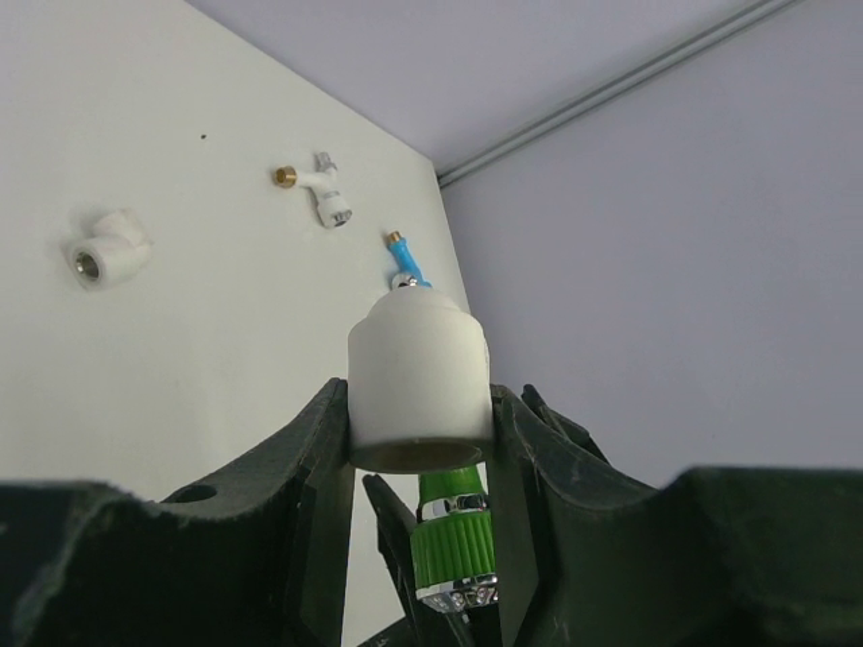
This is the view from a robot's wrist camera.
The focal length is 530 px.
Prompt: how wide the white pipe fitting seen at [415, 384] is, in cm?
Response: Around 3.4 centimetres, I'd say.

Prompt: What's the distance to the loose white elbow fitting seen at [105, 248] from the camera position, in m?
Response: I'd say 0.378 metres.

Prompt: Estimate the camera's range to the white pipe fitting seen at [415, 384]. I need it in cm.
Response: Close to 11.7 centimetres.

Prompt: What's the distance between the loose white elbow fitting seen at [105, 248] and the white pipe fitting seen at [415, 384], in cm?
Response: Around 35.5 centimetres.

